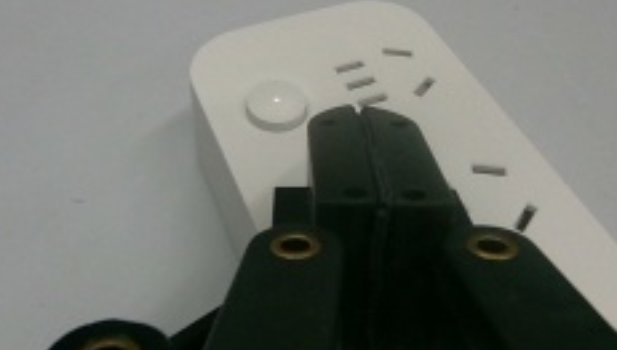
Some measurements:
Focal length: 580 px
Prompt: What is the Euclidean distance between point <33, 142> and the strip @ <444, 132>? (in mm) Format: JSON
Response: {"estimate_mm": 119}

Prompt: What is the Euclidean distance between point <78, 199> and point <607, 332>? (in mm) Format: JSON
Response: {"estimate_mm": 138}

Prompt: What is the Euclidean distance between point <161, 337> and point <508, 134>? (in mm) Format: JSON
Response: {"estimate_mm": 100}

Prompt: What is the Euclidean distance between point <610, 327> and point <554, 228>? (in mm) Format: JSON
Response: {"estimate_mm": 62}

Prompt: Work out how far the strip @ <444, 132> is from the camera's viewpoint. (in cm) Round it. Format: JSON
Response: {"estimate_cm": 14}

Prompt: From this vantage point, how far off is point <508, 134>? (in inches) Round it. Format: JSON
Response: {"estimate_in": 5}

